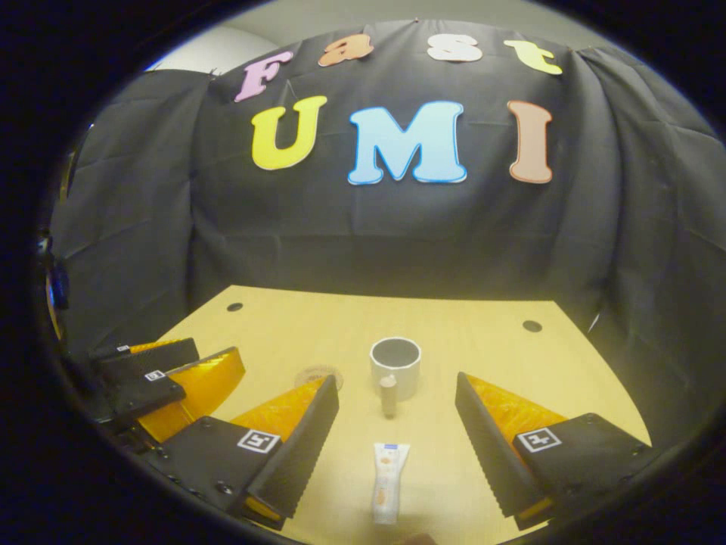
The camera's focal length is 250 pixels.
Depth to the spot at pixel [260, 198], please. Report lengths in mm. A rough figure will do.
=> ~794 millimeters
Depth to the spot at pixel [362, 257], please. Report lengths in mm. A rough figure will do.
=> ~757 millimeters
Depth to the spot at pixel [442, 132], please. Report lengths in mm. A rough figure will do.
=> ~567 millimeters
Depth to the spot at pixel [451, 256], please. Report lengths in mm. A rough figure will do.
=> ~679 millimeters
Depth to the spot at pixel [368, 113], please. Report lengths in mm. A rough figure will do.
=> ~612 millimeters
